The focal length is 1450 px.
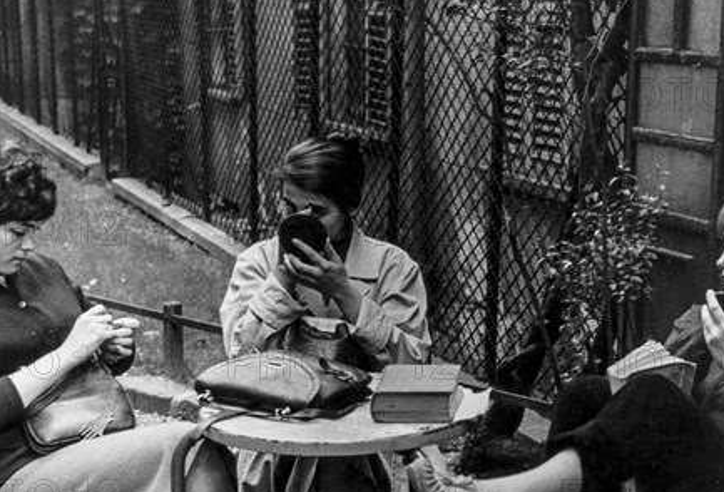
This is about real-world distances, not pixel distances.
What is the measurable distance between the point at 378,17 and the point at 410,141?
866mm

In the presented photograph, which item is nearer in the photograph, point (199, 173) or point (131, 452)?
point (131, 452)

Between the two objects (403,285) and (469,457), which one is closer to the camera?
(403,285)

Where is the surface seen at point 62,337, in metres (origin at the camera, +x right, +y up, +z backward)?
(-0.85, -0.26, -4.15)

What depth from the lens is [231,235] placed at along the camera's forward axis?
35.5ft

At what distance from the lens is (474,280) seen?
732cm

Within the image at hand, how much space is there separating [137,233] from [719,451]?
887cm

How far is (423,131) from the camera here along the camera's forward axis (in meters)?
7.59

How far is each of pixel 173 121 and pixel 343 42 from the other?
3.81 meters

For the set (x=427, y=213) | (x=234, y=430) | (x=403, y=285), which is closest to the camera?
(x=234, y=430)

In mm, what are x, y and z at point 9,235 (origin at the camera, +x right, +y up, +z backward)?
(-956, 29, -3967)

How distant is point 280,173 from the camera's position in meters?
4.62

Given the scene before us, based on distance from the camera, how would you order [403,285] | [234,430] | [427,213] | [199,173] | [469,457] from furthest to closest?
[199,173] → [427,213] → [469,457] → [403,285] → [234,430]

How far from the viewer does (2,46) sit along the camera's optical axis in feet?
62.1

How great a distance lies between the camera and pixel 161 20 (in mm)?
12484

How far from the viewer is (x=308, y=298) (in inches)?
178

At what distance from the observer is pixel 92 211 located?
1279 centimetres

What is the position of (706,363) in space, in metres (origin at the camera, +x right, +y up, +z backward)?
(0.94, -0.32, -3.93)

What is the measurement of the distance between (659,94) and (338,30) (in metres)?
3.68

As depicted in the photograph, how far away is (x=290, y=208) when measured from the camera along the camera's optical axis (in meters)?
4.72

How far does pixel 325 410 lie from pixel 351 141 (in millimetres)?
1097

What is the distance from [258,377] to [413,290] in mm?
897
